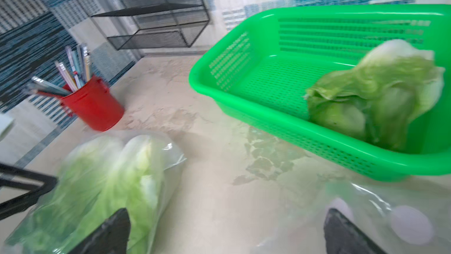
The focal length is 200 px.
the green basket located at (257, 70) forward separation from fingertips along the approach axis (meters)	0.403
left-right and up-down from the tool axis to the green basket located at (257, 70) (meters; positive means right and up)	+0.067, -0.046
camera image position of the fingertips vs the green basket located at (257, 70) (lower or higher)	lower
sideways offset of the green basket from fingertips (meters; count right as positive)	+0.067
